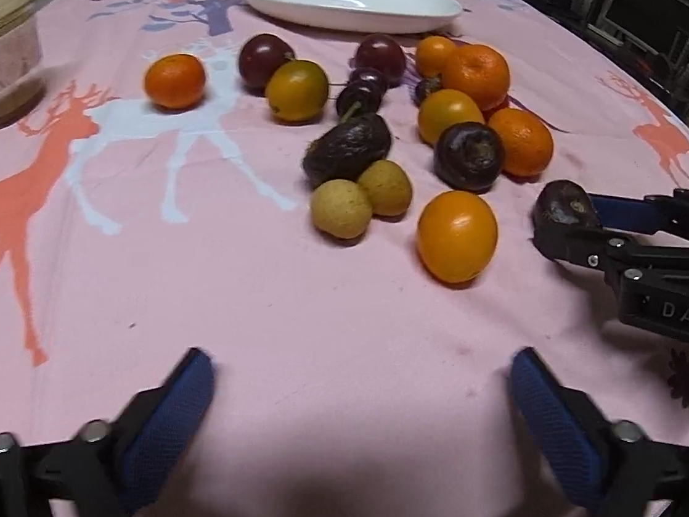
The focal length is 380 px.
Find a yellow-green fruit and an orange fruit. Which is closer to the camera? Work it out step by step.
Yellow-green fruit: pixel (387, 186), depth ≈ 16.5 cm
Orange fruit: pixel (456, 228), depth ≈ 14.3 cm
Compare the depths: 14.3 < 16.5
Closer to the camera: orange fruit
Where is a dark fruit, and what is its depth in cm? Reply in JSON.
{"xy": [469, 153], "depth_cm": 18.5}
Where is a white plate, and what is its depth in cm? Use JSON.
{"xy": [421, 5], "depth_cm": 41.5}
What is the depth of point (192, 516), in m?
0.084
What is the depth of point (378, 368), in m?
0.125
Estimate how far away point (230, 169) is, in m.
0.185
